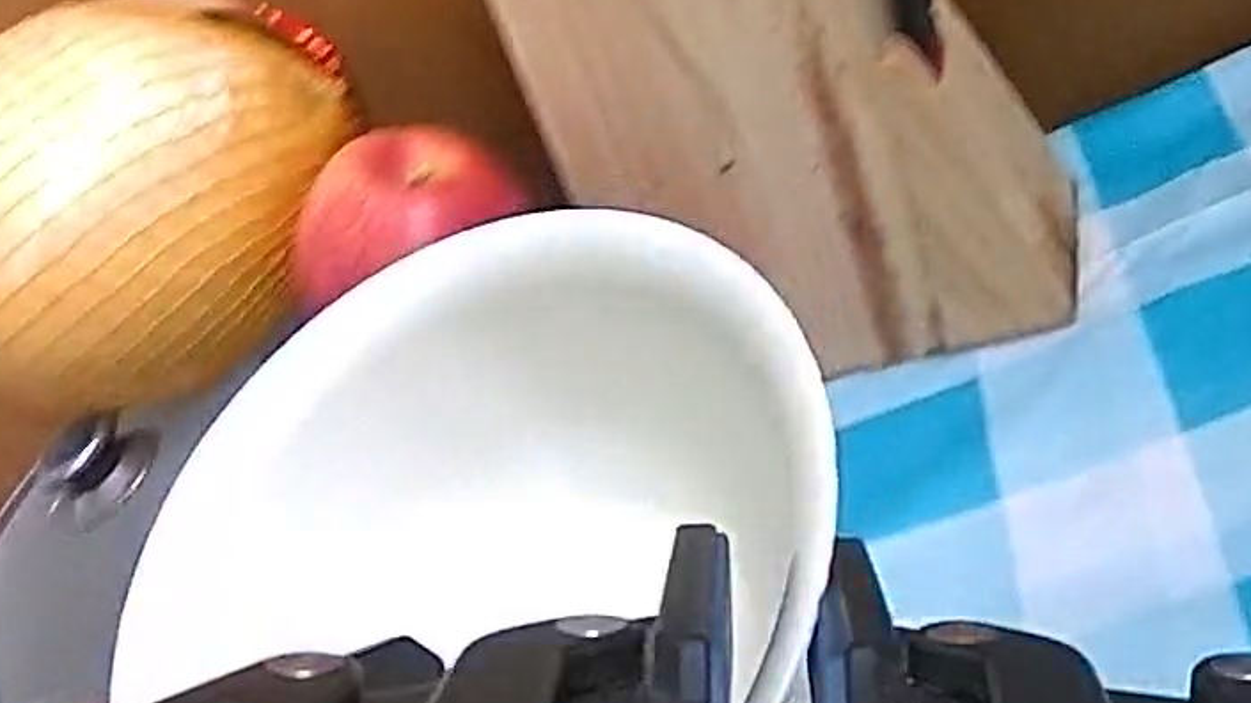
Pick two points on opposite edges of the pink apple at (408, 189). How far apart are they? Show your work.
Actual size ~ 6.7 cm
Edge pixels: (295, 243), (489, 151)
Size in pixels = sqrt((489 - 295)**2 + (243 - 151)**2) = 215 px
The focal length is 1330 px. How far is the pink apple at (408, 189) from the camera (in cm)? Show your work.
Distance from the camera = focal length * actual size / size in pixels = 1330 * 6.7 / 215 = 41.4 cm
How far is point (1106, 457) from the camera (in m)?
0.38
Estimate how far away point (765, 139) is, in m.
0.40
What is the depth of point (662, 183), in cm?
42.0
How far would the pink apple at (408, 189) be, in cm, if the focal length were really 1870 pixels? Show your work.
Distance from the camera = focal length * actual size / size in pixels = 1870 * 6.7 / 215 = 58.3 cm
